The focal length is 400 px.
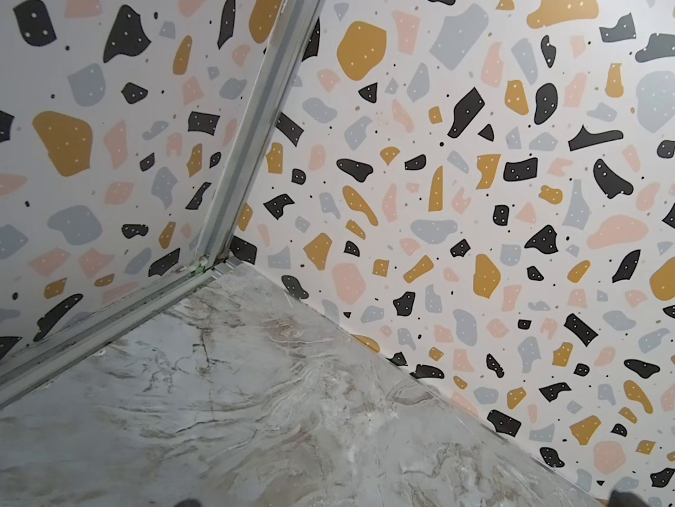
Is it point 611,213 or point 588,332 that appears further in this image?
point 588,332

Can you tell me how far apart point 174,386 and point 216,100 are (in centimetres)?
29.9

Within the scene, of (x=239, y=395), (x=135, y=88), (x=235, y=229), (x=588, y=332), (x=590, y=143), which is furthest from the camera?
(x=235, y=229)

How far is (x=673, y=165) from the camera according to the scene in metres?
0.45

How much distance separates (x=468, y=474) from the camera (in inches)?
19.10

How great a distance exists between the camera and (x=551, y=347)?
0.56 meters

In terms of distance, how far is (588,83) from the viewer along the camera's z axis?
0.46 meters

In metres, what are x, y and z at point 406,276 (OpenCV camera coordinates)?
(0.107, 0.035, 0.599)

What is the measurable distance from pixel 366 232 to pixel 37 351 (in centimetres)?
38.7

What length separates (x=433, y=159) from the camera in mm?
541

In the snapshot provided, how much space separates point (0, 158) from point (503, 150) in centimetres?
48.5

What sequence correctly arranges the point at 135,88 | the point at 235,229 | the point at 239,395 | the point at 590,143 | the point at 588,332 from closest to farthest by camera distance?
the point at 135,88, the point at 239,395, the point at 590,143, the point at 588,332, the point at 235,229

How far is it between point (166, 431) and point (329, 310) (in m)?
0.32

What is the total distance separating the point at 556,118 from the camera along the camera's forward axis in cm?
47.8

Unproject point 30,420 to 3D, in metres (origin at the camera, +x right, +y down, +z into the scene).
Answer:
(-0.230, 0.122, 0.346)

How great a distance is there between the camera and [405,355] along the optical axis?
2.085 feet

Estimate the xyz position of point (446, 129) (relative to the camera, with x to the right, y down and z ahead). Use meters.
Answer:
(0.147, -0.150, 0.525)

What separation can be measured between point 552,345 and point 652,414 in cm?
19.1

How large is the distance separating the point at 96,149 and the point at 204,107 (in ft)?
0.43

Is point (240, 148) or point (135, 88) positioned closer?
point (135, 88)

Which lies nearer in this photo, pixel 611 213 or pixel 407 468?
pixel 407 468

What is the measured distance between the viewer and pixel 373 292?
623mm

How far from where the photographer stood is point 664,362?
0.51 m
